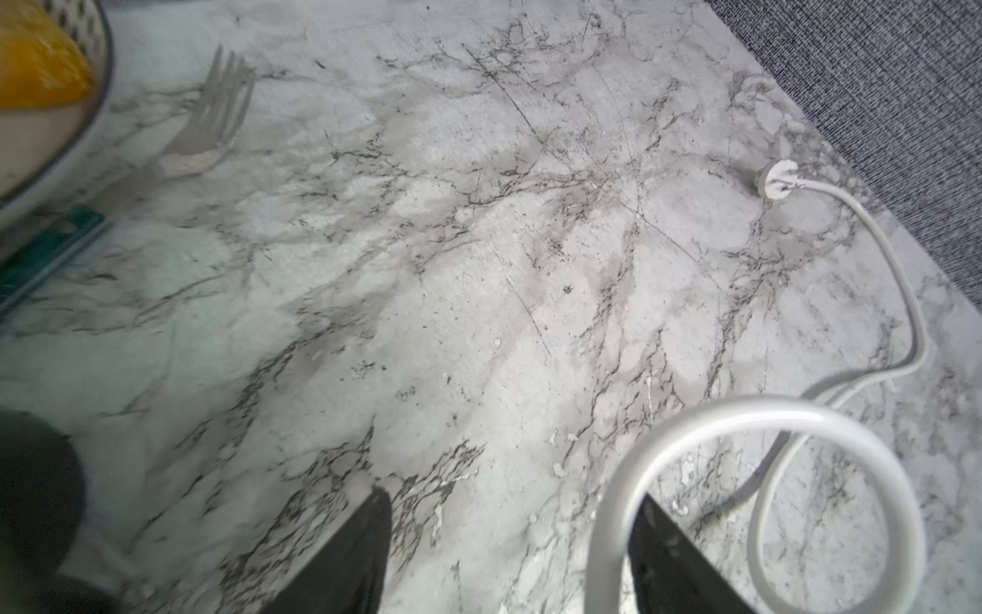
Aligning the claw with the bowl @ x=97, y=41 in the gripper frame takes 17.6 cm to the left and 11.9 cm up.
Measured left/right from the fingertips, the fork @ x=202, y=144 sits 16.3 cm to the left.
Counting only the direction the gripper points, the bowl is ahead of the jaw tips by 12.2 cm.
